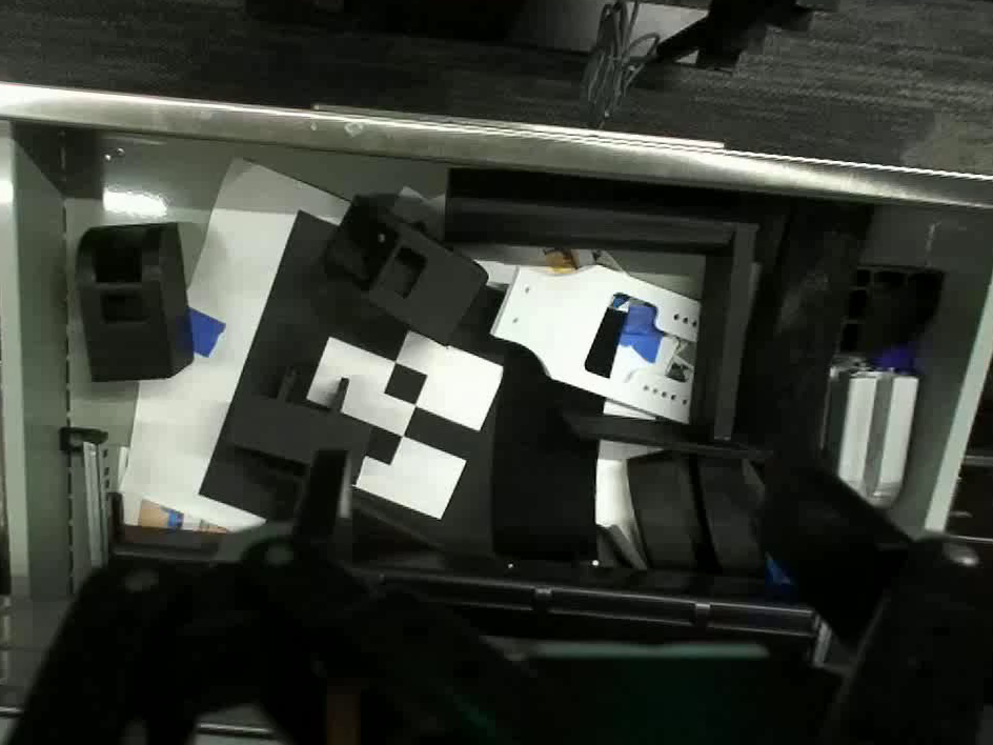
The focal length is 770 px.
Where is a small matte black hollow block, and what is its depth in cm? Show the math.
Location: (128, 267)
Edges: (127, 225), (140, 378)
Size in the image = sqrt((140 - 127)**2 + (378 - 225)**2) = 154 px
Actual size ~ 8.4 cm
Distance = focal length * actual size / size in the image = 770 * 8.4 / 154 = 42.0 cm
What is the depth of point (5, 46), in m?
1.09
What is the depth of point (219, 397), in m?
0.47
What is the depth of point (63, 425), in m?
0.47
